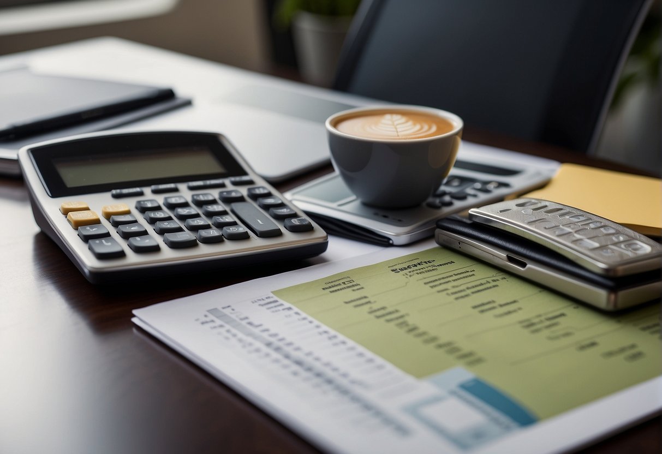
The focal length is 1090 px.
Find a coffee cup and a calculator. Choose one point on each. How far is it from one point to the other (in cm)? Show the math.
Coffee cup: at (393, 152), depth ≈ 60.2 cm
Calculator: at (159, 205), depth ≈ 61.0 cm
Gap across the image ≈ 13.4 cm
Depth gap = 61.0 − 60.2 = 0.8 cm
Straight-line distance = √(gap across the image² + depth gap²) = √(13.4² + 0.8²) = 13.4 cm
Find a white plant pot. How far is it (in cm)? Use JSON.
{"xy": [318, 46], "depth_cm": 196.8}
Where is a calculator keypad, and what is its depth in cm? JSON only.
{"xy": [185, 218], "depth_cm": 59.7}
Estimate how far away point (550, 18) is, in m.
0.912
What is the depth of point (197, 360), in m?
0.502
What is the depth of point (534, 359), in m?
0.491
